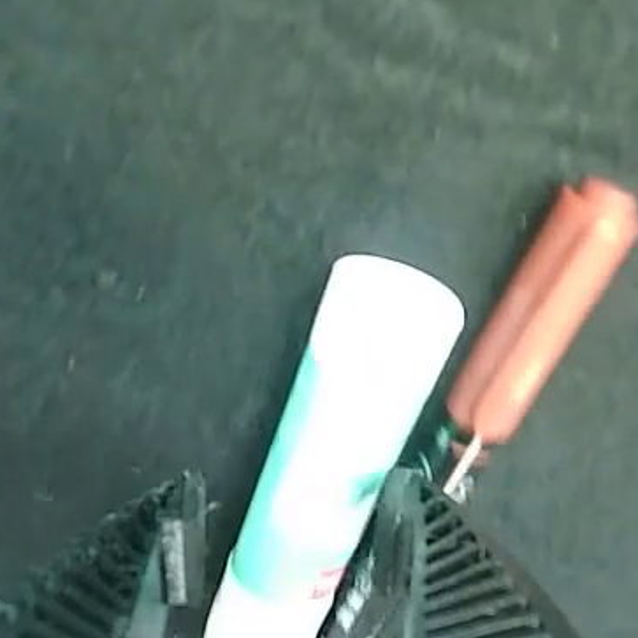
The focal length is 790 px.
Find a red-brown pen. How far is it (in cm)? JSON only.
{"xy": [543, 320], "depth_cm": 12.8}
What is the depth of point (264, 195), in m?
0.128
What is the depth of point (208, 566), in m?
0.163
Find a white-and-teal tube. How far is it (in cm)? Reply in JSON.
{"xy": [340, 433], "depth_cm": 13.1}
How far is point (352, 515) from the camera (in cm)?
14.1
